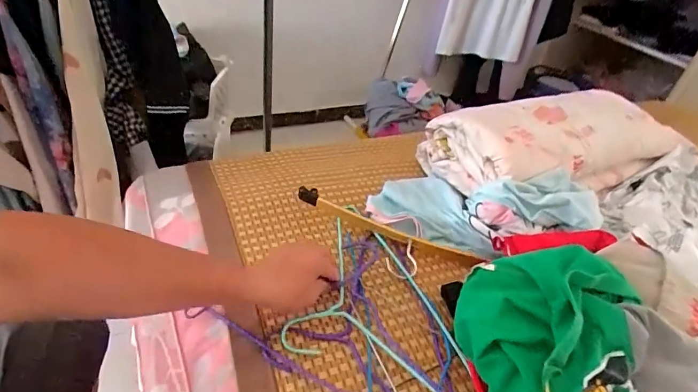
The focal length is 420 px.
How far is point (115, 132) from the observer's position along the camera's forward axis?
766 millimetres

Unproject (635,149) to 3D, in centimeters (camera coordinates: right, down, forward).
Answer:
(54.5, -8.8, 79.0)

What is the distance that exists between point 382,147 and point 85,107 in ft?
1.951

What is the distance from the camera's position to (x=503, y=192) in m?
0.643

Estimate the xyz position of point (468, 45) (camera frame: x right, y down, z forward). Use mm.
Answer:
(518, -654, 1800)

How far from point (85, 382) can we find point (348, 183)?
20.07 inches

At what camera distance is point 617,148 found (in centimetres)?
77.7

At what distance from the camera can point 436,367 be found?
534mm

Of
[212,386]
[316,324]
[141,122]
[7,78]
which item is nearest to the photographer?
[212,386]

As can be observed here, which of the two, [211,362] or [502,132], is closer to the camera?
[211,362]

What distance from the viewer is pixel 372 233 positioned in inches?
27.38

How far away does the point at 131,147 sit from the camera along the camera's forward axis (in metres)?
0.784

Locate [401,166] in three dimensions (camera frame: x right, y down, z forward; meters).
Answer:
(0.111, -0.062, 0.879)

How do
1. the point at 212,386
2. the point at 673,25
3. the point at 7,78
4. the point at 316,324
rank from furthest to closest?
1. the point at 673,25
2. the point at 7,78
3. the point at 316,324
4. the point at 212,386

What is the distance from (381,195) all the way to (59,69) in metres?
0.576

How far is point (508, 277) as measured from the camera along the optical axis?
0.502 meters

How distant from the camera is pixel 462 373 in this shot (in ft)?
1.750

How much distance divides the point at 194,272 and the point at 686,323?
0.535 metres

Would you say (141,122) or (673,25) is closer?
(141,122)

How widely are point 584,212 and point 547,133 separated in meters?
0.140

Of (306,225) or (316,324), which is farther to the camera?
(306,225)

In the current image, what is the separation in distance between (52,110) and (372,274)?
0.588 meters

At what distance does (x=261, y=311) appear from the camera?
0.552 meters
